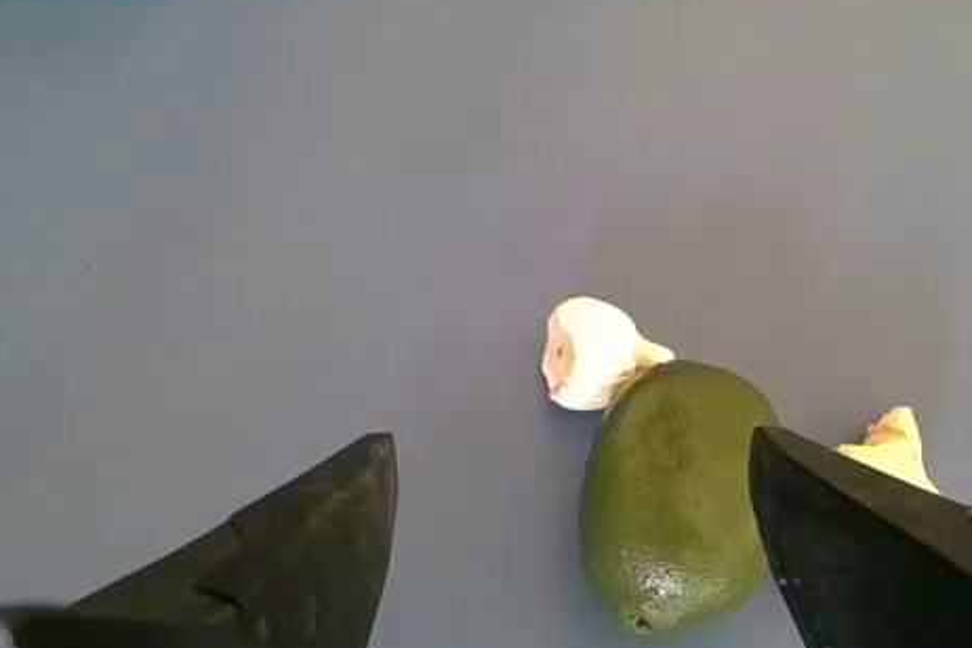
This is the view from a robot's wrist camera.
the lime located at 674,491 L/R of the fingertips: Right.
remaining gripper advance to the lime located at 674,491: 1.6 in.
